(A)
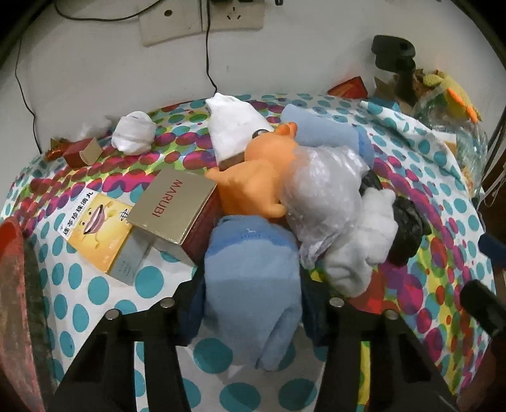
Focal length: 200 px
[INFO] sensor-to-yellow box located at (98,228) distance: 108 mm
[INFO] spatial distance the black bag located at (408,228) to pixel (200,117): 262 mm
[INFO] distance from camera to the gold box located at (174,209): 101 mm
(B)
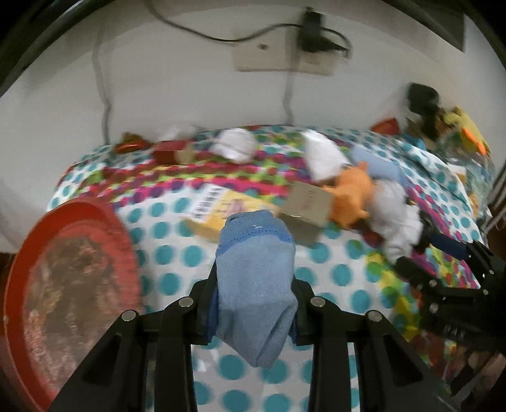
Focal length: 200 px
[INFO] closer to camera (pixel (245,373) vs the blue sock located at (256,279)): the blue sock located at (256,279)
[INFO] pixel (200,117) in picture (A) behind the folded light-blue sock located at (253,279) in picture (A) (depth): 152 mm
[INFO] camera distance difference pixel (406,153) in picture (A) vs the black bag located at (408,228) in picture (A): 107 mm
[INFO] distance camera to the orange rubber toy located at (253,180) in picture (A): 111 mm
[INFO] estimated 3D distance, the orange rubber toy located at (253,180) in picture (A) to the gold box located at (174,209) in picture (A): 48 mm
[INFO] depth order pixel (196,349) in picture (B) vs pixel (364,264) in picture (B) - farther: pixel (364,264) in picture (B)
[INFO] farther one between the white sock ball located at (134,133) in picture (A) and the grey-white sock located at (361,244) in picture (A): the white sock ball
